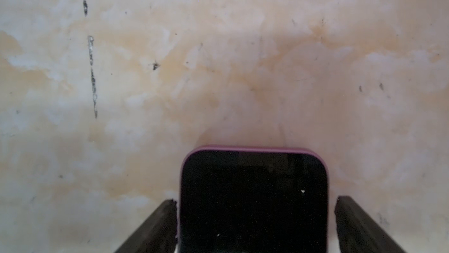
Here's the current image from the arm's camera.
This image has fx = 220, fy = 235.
What's the distance between the gripper's fingertips and the phone? Use centimetres.
=> From the end effector fingertips to the phone it is 0.8 cm.
